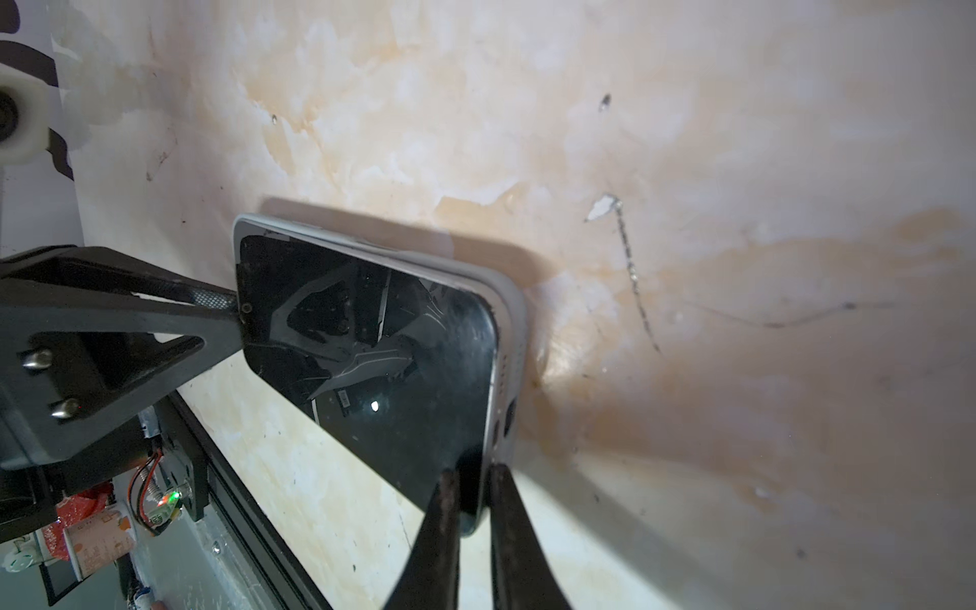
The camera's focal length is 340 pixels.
the phone at x=402, y=370 left or right of hand:
left
